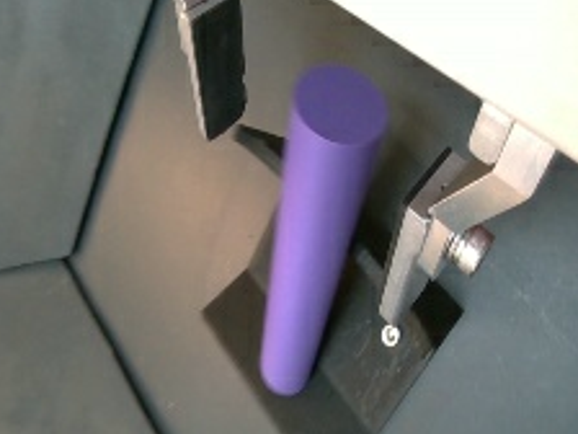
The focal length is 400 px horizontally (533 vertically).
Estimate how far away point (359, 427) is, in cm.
24.5
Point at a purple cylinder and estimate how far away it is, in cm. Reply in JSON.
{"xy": [339, 120], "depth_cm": 13.0}
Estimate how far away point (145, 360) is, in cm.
36.0
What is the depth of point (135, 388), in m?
0.370
